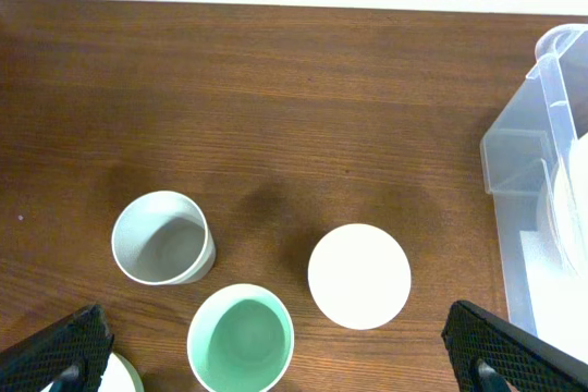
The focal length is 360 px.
(1) To extend this photo's scene beyond the gripper, continuing away from the white cup at (359,276), should I add canvas on the left or right edge?
Solution: left
(2) Which answer, right or left, is the mistaken side of the gripper where the grey cup at (163,236) sits in the camera view?
Solution: right
(3) To put a marker next to the white cup at (359,276) on the side nearest the mint green cup at (240,338), should it go on the right or left of the white cup at (359,276) in the photo?
Solution: left
(4) Reading the image line by line, starting at the top like a page of text, which of the grey cup at (163,236) or the mint green cup at (240,338) comes later?
Solution: the mint green cup
